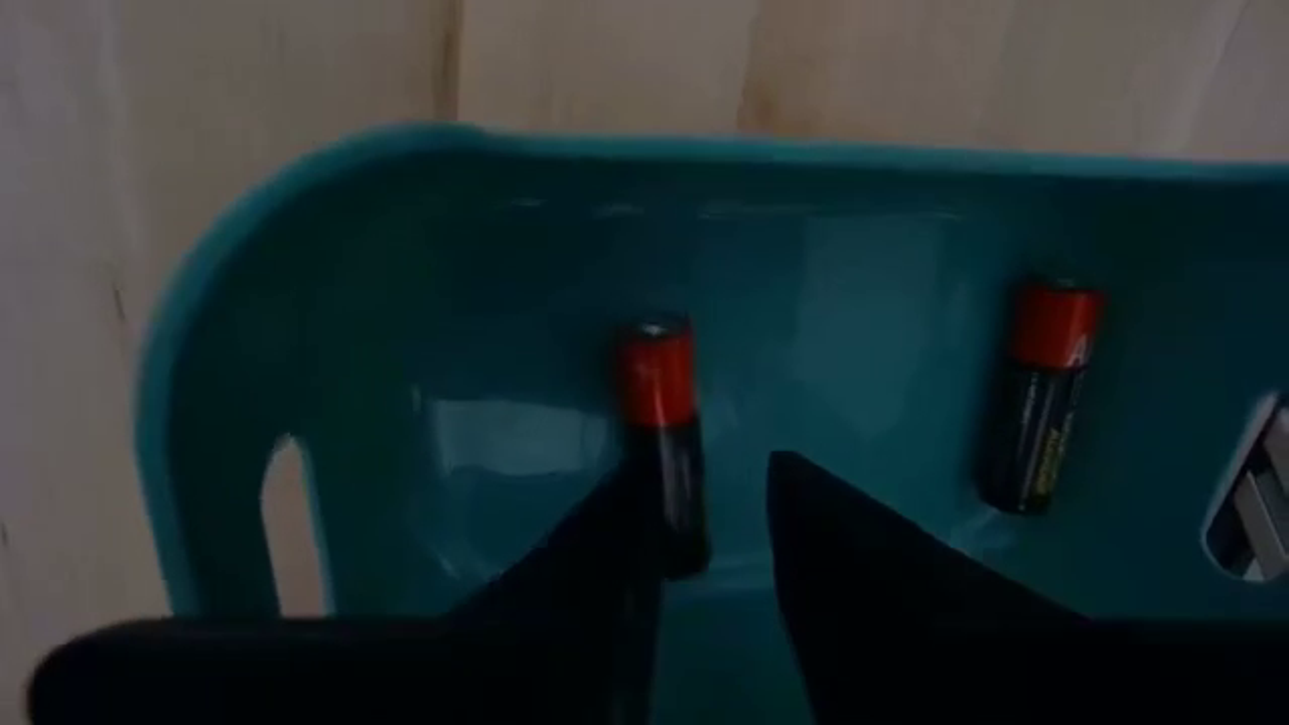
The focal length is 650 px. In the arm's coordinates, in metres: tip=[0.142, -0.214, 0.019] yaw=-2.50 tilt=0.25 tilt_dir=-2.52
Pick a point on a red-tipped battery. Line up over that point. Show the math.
Red-tipped battery: pixel (661, 436)
Spot straight below the gripper: (693, 458)
Error right in the picture ≈ -0.006 m
Error up in the picture ≈ 0.006 m
Picture right, in the arm's axes = (cos(yaw), sin(yaw)) = (cos(-2.50), sin(-2.50)) = (-0.801, -0.598)
Picture up, in the arm's axes = (-sin(yaw), cos(yaw)) = (0.598, -0.801)
Move = error right * picture right + error up * picture up = -0.006 * (-0.801, -0.598) + 0.006 * (0.598, -0.801) = (0.008, -0.001) m
New position = tip + move = (0.142, -0.214) + (0.008, -0.001) = (0.150, -0.215) m
Length of the move = sqrt(0.008^2 + (-0.001)^2) = 0.008 m
Lined up to begin with (within 0.02 m)? 0.008 < 0.02, so yes
